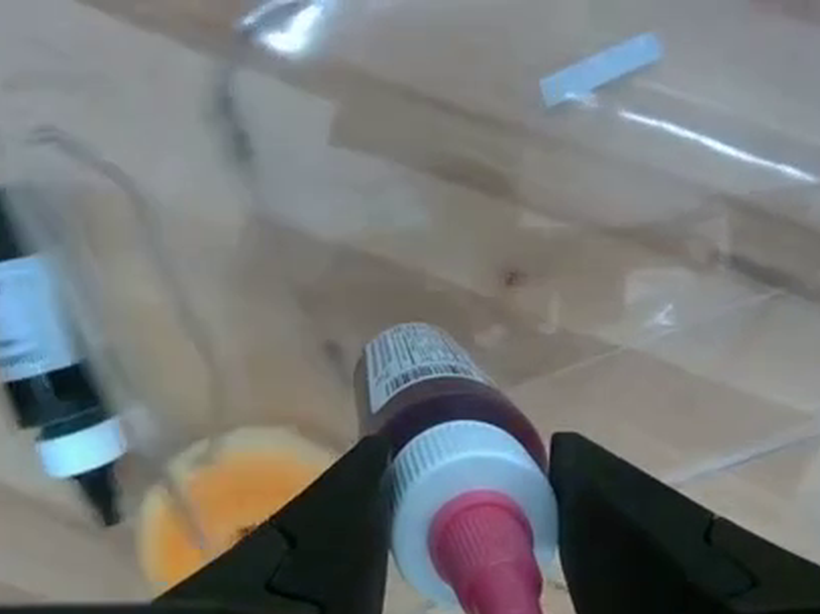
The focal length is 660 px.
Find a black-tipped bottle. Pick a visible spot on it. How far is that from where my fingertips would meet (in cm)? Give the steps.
Where the fingertips would meet: at (488, 474), depth ~ 10.9 cm
Black-tipped bottle: at (11, 299), depth ~ 20.8 cm
Forward = object depth - fingertip depth = 20.8 - 10.9 = 9.9 cm
Right of the fingertips ~ -14.1 cm
Down from the fingertips ~ -3.8 cm
Straight-line distance = sqrt(forward**2 + right**2 + down**2) = sqrt(9.9**2 + (-14.1)**2 + (-3.8)**2) = 17.6 cm
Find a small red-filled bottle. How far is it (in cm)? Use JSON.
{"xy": [473, 522], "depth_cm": 9.9}
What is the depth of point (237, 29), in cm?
21.3
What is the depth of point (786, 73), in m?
0.207
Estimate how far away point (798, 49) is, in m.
0.205
